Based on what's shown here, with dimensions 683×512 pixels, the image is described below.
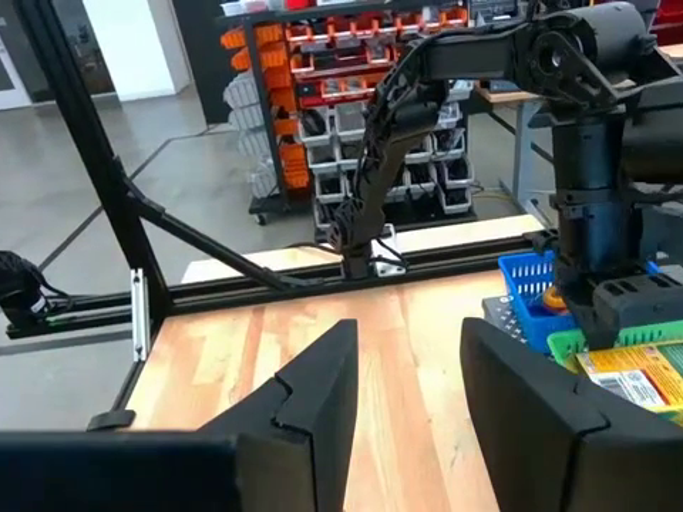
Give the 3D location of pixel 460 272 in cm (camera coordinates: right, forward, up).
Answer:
(21.7, 82.5, -3.0)

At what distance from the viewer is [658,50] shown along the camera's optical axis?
0.311m

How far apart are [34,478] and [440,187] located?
2.528m

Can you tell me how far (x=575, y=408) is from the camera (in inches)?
2.42

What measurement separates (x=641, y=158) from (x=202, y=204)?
3298mm

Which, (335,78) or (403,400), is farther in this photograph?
(335,78)

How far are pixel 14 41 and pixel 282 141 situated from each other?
4.319 m

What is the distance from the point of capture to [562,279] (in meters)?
0.378

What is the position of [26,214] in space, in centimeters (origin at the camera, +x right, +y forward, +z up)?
(-240.0, 359.9, 32.1)

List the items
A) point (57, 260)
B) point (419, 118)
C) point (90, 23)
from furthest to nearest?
point (90, 23), point (57, 260), point (419, 118)

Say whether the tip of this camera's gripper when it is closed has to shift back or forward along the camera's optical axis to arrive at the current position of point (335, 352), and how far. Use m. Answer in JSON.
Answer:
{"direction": "back", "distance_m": 0.025}

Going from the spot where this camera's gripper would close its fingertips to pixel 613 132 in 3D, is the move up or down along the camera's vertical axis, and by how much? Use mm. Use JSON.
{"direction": "up", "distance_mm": 107}

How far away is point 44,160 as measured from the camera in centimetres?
478.5

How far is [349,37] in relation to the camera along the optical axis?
2153 millimetres

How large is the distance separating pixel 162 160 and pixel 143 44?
5.465 feet

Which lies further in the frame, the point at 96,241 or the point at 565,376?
the point at 96,241

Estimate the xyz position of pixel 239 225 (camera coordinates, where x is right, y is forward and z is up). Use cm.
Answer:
(-64.3, 296.5, 19.5)

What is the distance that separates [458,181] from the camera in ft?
8.052

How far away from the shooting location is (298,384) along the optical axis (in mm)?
71

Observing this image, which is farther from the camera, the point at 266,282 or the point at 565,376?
the point at 266,282

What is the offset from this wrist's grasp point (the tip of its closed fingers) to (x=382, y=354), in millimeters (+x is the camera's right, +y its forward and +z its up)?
(46, 574, -128)

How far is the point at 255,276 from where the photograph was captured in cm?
81.4

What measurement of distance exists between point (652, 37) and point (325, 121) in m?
2.189

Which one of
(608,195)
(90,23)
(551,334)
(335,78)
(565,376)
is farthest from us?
(90,23)

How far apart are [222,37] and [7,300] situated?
218.8 centimetres

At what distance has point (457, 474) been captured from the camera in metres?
0.501

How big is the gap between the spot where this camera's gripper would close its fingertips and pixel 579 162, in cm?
28.5
